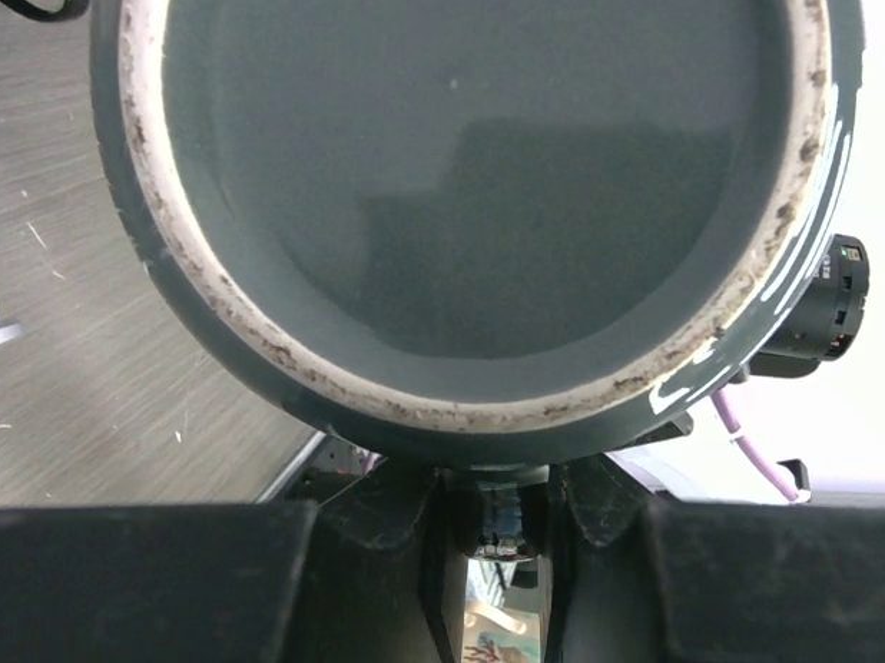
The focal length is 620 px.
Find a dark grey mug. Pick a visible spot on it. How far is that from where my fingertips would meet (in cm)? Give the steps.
Where the fingertips would meet: pixel (499, 397), depth ≈ 14.9 cm
Dark grey mug: pixel (477, 182), depth ≈ 6.1 cm
Forward = object depth − fingertip depth = 6.1 − 14.9 = -8.8 cm
Right of the fingertips ≈ -0.1 cm
Down from the fingertips ≈ -3.2 cm
Straight-line distance = √(forward² + right² + down²) = √((-8.8)² + (-0.1)² + (-3.2)²) = 9.4 cm
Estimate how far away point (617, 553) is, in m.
0.05
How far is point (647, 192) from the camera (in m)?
0.06
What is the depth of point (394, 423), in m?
0.07
